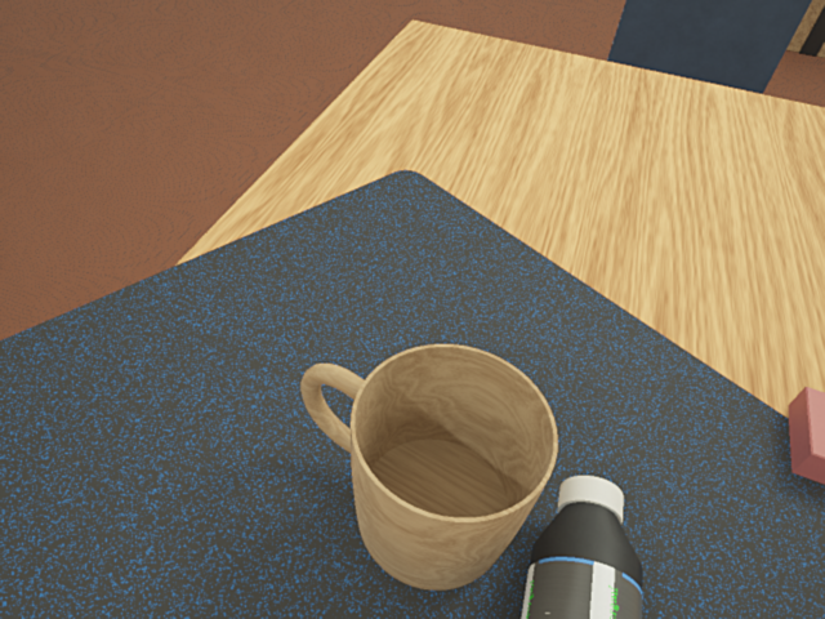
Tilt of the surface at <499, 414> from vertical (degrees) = 3
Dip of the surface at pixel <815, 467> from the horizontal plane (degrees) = 90
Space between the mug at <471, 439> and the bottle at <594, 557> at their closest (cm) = 0.9
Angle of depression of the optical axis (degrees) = 45
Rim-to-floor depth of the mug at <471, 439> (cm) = 7.3
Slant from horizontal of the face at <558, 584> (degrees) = 38
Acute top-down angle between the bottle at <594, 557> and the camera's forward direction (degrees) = 11
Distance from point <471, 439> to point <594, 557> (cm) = 9.0
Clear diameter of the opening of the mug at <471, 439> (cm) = 8.3
